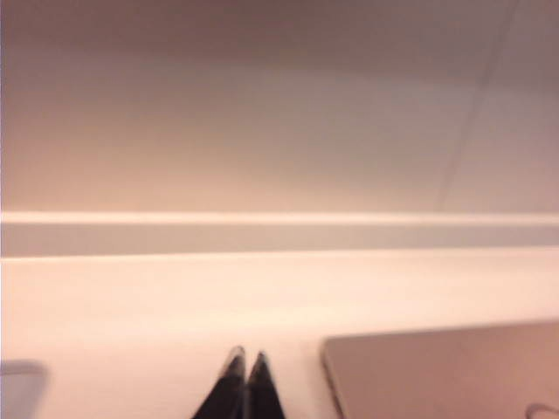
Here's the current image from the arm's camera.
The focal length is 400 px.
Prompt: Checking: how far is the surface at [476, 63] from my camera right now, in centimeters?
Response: Roughly 45.8 cm from the viewpoint.

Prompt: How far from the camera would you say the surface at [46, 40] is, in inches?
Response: Roughly 14.7 in from the viewpoint.

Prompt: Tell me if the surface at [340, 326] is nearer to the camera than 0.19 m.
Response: nope

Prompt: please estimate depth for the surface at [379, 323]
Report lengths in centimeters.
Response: The camera is 43.6 cm from the surface at [379, 323].

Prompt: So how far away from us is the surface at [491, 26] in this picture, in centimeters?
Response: Close to 44.1 cm.

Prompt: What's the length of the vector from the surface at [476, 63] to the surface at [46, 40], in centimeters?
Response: Somewhere around 45.2 cm.

